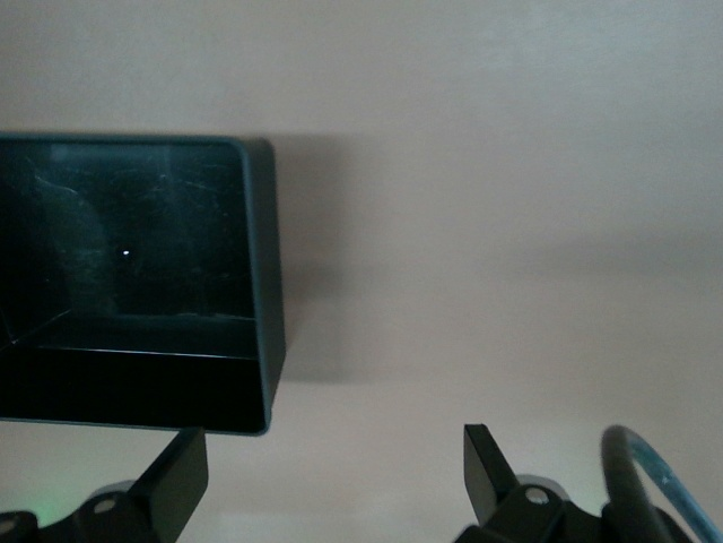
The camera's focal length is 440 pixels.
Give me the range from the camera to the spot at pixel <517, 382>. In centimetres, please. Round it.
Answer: 45 centimetres
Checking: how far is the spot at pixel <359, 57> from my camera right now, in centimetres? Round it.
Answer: 35 centimetres
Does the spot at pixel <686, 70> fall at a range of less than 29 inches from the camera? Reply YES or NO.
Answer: YES
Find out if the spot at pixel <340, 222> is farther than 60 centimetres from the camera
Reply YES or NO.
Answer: NO
